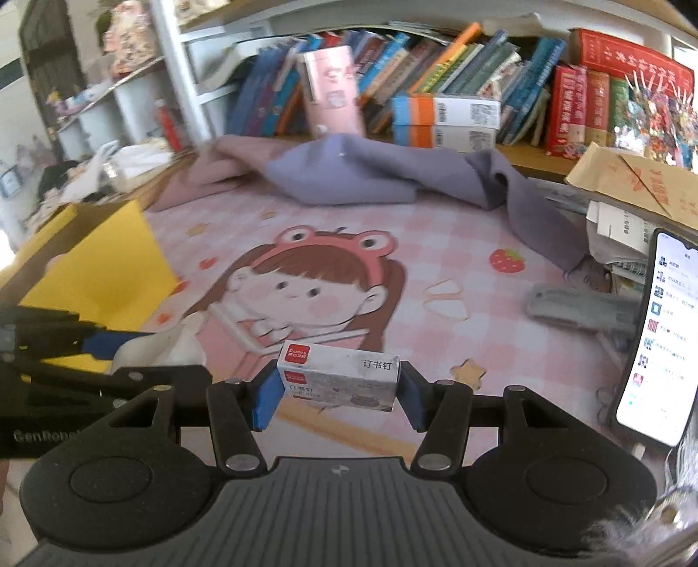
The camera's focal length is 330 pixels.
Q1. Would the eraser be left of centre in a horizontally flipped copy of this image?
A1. no

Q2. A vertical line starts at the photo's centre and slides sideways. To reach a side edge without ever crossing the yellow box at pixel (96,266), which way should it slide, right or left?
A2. right

